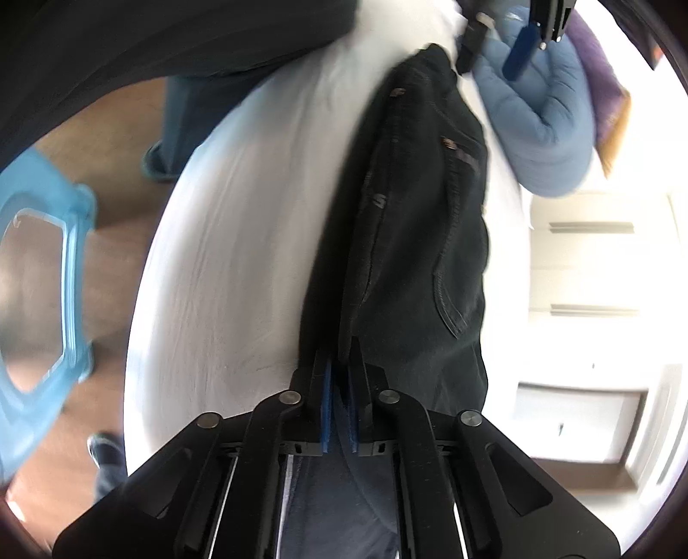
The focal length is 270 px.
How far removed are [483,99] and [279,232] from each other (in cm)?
63.3

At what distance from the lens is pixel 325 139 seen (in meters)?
0.136

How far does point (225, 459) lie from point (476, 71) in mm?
753

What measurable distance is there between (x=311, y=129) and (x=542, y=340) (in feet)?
8.301

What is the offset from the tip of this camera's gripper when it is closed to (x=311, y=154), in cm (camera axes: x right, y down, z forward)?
(-1.5, -10.3, 0.3)

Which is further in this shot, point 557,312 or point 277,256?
point 557,312

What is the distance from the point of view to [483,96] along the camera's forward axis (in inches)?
17.52

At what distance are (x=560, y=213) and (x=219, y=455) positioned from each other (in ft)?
9.807

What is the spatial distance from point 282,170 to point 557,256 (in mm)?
2707

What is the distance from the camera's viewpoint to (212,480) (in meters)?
0.048

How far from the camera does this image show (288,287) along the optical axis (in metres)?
0.124

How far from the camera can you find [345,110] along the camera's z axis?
143 millimetres

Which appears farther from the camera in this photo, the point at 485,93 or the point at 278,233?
the point at 485,93

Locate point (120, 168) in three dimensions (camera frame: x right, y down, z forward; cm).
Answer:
(-58.5, -29.7, 49.2)

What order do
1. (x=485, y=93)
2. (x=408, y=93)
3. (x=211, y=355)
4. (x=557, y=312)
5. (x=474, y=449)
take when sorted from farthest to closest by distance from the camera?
(x=557, y=312) > (x=485, y=93) > (x=408, y=93) > (x=211, y=355) > (x=474, y=449)

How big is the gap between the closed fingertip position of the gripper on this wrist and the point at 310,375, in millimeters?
36

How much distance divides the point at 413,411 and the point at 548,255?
2.701m

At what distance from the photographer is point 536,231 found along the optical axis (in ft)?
6.748

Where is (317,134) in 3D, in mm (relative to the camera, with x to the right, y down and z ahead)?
(-11, -81, 134)

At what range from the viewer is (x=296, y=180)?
128 millimetres

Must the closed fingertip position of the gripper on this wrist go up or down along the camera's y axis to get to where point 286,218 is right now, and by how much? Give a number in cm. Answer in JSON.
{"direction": "up", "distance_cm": 6.6}

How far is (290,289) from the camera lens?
4.91 inches

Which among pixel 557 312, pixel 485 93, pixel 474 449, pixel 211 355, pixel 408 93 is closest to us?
pixel 474 449

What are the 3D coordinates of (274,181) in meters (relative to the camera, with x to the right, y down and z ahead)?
(-0.031, -0.048, 0.123)

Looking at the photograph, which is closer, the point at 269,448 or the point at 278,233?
the point at 269,448

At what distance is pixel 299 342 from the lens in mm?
125

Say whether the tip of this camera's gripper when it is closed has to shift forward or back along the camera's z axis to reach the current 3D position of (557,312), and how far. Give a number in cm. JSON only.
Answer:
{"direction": "forward", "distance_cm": 161.5}
